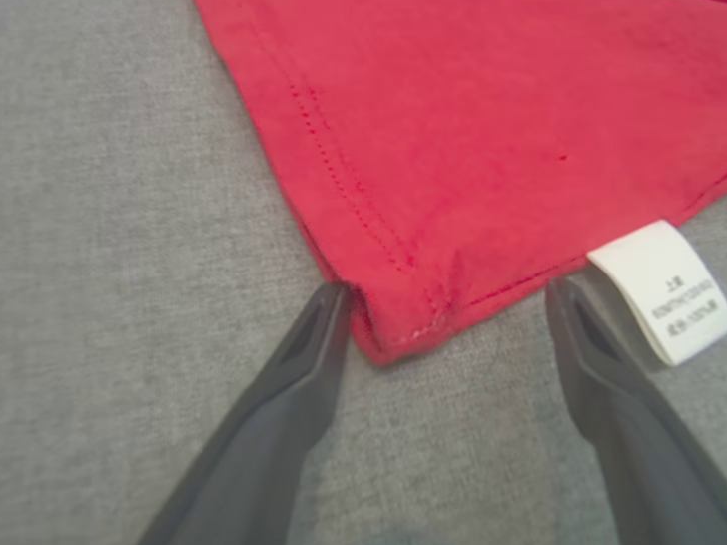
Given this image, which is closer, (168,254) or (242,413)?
(242,413)

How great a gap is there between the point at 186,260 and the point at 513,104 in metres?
0.095

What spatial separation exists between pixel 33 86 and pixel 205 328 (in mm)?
81

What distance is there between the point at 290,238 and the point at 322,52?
6.0 cm

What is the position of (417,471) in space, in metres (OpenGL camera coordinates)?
(0.010, -0.037, -0.093)

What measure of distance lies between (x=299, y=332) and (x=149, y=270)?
1.51 inches

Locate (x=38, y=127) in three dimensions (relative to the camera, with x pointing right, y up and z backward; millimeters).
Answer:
(-74, 34, -126)

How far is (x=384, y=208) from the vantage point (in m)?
0.117

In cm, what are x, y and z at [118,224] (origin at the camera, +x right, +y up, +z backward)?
(-5.1, 1.0, -11.4)

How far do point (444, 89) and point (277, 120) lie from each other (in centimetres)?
4.7

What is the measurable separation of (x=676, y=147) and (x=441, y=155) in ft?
0.226

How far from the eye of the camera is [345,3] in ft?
0.498

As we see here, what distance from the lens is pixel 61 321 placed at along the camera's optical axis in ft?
0.340

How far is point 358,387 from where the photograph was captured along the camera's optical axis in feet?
0.326

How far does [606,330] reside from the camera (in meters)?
0.081

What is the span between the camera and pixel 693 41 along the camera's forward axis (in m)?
0.148

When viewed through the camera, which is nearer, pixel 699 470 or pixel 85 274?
pixel 699 470

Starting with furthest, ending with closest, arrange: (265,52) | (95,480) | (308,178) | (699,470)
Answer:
1. (265,52)
2. (308,178)
3. (95,480)
4. (699,470)

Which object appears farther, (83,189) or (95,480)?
(83,189)

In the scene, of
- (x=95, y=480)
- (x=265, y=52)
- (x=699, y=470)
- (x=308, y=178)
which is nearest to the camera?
(x=699, y=470)

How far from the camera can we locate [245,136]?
127 millimetres

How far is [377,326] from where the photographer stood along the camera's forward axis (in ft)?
0.330

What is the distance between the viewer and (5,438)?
9.4cm
